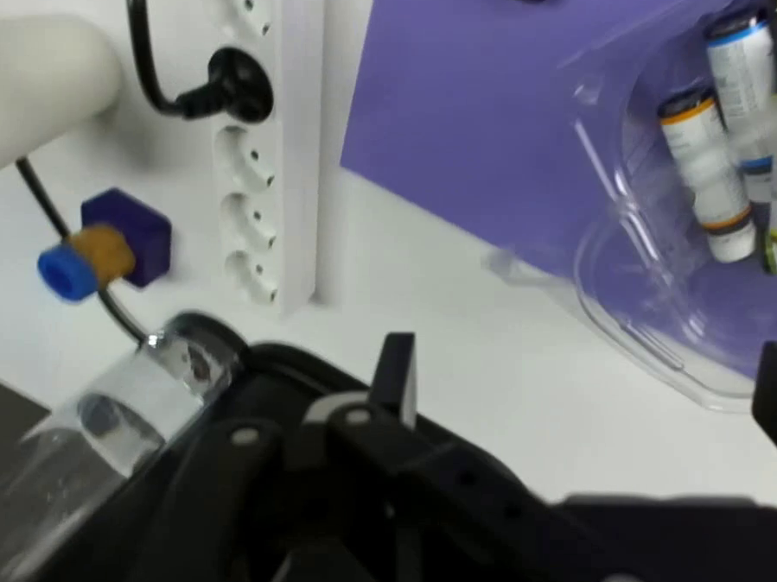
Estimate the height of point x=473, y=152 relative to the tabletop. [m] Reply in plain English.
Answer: Its height is 0.000 meters.
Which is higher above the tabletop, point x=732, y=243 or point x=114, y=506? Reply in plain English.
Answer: It's point x=114, y=506.
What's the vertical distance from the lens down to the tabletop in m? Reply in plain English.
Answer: It's 0.313 meters up.
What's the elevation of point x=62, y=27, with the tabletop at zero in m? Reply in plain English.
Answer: Its height is 0.022 meters.
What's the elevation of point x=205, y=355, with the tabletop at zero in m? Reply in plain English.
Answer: It's 0.029 meters up.
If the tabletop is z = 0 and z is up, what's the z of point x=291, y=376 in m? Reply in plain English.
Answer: Its height is 0.018 meters.
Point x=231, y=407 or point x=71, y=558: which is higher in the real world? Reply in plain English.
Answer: It's point x=71, y=558.
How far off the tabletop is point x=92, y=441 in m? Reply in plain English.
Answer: It's 0.121 meters up.
